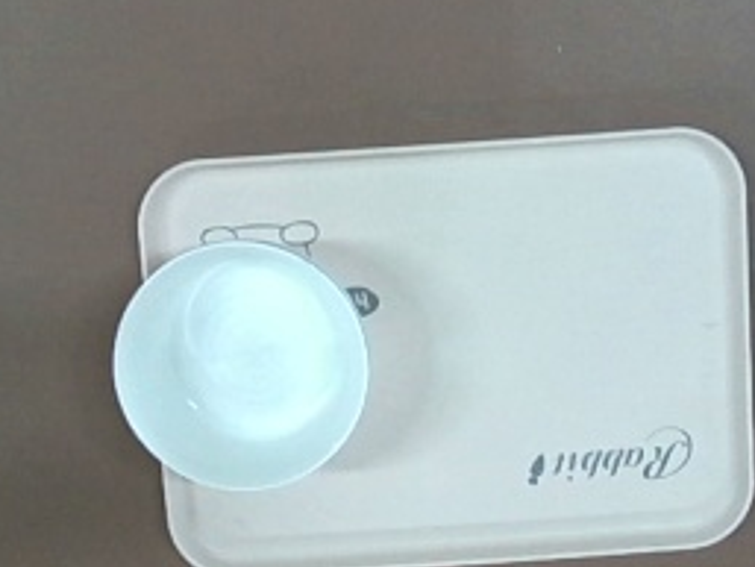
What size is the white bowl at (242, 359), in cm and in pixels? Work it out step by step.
Physical size ≈ 11.8 cm
Opposite edges: (116, 365), (365, 365)
Size in the image = 365 - 116 = 249 px
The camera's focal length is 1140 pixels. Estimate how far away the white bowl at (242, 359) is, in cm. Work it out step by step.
Depth = focal length · physical size / size in the image = 1140 · 11.8 / 249 = 54.0 cm
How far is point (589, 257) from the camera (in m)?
0.58
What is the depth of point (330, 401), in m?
0.56
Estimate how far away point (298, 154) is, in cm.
57.5
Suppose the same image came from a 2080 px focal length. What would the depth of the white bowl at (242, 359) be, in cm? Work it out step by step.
Depth = focal length · physical size / size in the image = 2080 · 11.8 / 249 = 98.6 cm
